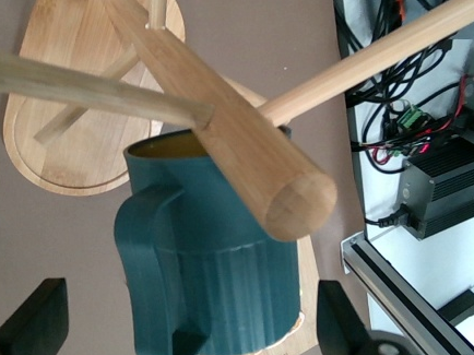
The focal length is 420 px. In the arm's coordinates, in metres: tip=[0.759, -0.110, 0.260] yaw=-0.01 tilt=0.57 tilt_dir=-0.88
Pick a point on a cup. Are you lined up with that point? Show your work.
Cup: at (213, 286)
Spot straight below the gripper: (177, 273)
Offset right in the image ≈ 0.012 m
Offset up in the image ≈ -0.005 m
Image right, in the arm's axes = (cos(yaw), sin(yaw)) = (cos(-0.01), sin(-0.01)) = (1.000, -0.010)
Image up, in the arm's axes = (-sin(yaw), cos(yaw)) = (0.010, 1.000)
Move = offset right × image right + offset up × image up = 0.012 × (1.000, -0.010) + (-0.005) × (0.010, 1.000) = (0.012, -0.005) m
New position = tip + move = (0.759, -0.110) + (0.012, -0.005) = (0.771, -0.115) m
Length of the move = √(0.012² + (-0.005)²) = 0.013 m
Lined up (within 0.02 m)? 0.013 < 0.02, so yes
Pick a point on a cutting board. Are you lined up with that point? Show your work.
Cutting board: at (70, 31)
Spot straight below the gripper: (177, 273)
Offset right in the image ≈ -0.011 m
Offset up in the image ≈ 0.050 m
Image right, in the arm's axes = (cos(yaw), sin(yaw)) = (cos(-0.01), sin(-0.01)) = (1.000, -0.010)
Image up, in the arm's axes = (-sin(yaw), cos(yaw)) = (0.010, 1.000)
Move = offset right × image right + offset up × image up = -0.011 × (1.000, -0.010) + 0.050 × (0.010, 1.000) = (-0.010, 0.050) m
New position = tip + move = (0.759, -0.110) + (-0.010, 0.050) = (0.749, -0.060) m
Length of the move = √((-0.010)² + 0.050²) = 0.051 m
Lined up (within 0.02 m)? 0.051 ≥ 0.02, so no
